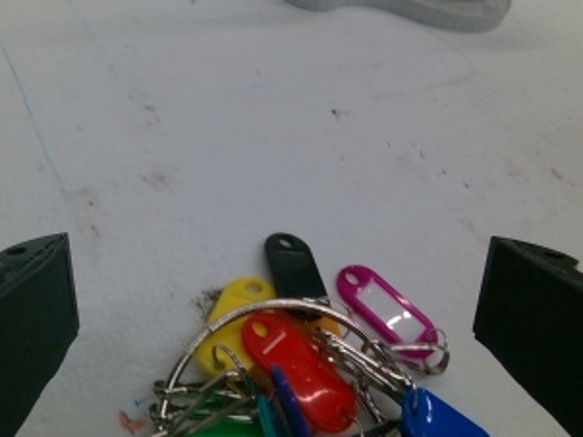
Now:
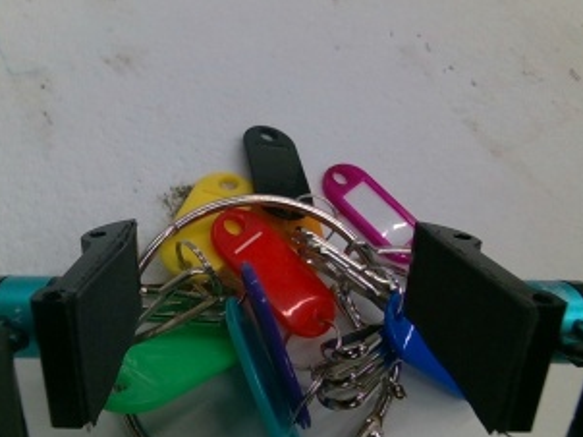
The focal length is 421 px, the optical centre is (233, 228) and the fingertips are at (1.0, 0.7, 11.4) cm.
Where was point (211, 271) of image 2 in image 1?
[244, 372]
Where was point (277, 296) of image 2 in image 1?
[302, 393]
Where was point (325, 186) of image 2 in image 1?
[339, 286]
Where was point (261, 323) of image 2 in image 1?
[289, 419]
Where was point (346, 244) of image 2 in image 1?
[362, 343]
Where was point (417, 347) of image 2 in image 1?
[439, 436]
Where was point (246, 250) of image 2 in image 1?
[273, 350]
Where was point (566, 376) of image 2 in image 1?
out of view
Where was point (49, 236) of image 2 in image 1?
[97, 339]
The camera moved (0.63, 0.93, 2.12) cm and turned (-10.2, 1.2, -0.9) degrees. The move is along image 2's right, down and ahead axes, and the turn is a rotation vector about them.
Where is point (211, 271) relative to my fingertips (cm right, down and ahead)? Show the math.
Same point in image 1: (244, 372)
Lens distortion: small
Without the rotation = (244, 372) rotated by (10.2, -1.2, 0.9) degrees = (233, 292)
Disparity in x = 233 - 211 = 22 px
Pixels from centre = 233 - 233 = 0 px
Depth = (focal length * move right - pixels from centre * move ahead) / disparity = (421 * 0.63 - 0 * 2.12) / 22 = (265.23 - 0) / 22 = 265.23 / 22 = 12.1 cm
Right of the camera = (x - centre x) * depth / focal length = (211 - 233) * 12.1 / 421 = -0.6 cm
Down from the camera = (y - centre y) * depth / focal length = (271 - 228) * 12.1 / 421 = 1.2 cm
From the fingertips = (right, down, depth) - fingertips = (-0.6, 1.2, 12.1) - (1.0, 0.7, 11.4) = (-1.6, 0.5, 0.7) cm
If I closed now, would that point be between the fingertips? yes
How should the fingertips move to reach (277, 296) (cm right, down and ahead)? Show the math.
Same point in image 1: (302, 393)
Lens distortion: small
Without the rotation = (302, 393) rotated by (10.2, -1.2, 0.9) degrees = (288, 312)
Disparity in y = 312 - 296 = 16 px
Pixels from centre = 312 - 228 = 84 px
Depth = (focal length * move down - pixels from centre * move ahead) / disparity = (421 * 0.93 - 84 * 2.12) / 16 = (391.53 - 178.08) / 16 = 213.45 / 16 = 13.3 cm
Right of the camera = (x - centre x) * depth / focal length = (277 - 233) * 13.3 / 421 = 1.4 cm
Down from the camera = (y - centre y) * depth / focal length = (296 - 228) * 13.3 / 421 = 2.1 cm
From the fingertips = (right, down, depth) - fingertips = (1.4, 2.1, 13.3) - (1.0, 0.7, 11.4) = (0.4, 1.4, 1.9) cm
If I closed now, would that point be between the fingertips? no
